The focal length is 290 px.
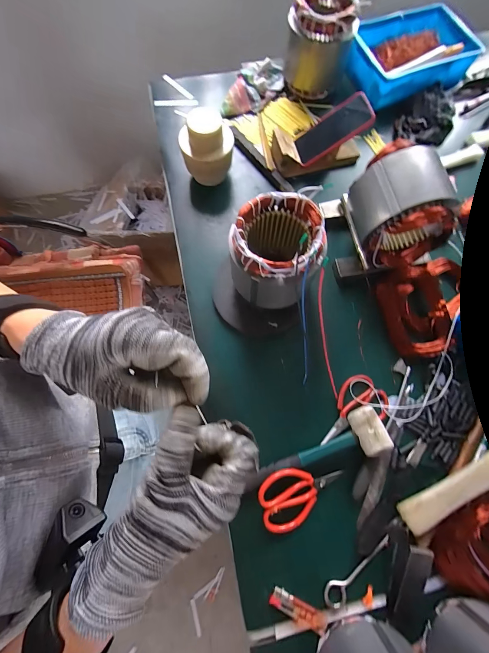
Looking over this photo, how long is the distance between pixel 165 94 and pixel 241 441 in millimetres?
891

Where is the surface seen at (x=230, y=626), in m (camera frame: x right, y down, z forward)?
(-0.050, 1.061, 1.009)

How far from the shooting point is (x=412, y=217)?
1.459 feet

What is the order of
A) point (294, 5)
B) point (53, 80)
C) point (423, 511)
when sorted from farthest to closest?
point (53, 80)
point (294, 5)
point (423, 511)

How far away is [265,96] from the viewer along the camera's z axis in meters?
0.743

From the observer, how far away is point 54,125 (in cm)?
127.7

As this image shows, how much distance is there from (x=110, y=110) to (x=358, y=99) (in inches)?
41.87

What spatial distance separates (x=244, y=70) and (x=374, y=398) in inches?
33.69

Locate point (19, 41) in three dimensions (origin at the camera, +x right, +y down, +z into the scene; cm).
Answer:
(-81.4, -103.3, 103.3)

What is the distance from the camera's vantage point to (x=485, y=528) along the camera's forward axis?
42.8cm

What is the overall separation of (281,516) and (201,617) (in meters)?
0.920

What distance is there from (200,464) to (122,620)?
0.093m

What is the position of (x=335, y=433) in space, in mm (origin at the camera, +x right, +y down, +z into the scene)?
(159, 187, 499)

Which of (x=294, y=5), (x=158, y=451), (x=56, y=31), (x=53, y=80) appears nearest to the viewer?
(x=158, y=451)

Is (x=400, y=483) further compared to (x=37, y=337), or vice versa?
(x=400, y=483)

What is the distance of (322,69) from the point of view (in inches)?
29.11

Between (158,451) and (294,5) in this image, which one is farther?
(294,5)

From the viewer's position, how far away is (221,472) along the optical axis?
0.199 meters

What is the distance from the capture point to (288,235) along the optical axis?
0.510 m

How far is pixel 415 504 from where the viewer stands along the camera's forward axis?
44.4 centimetres

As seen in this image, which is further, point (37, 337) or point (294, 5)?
point (294, 5)

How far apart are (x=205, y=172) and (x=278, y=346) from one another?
1.323 feet

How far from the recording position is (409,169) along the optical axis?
0.491 m
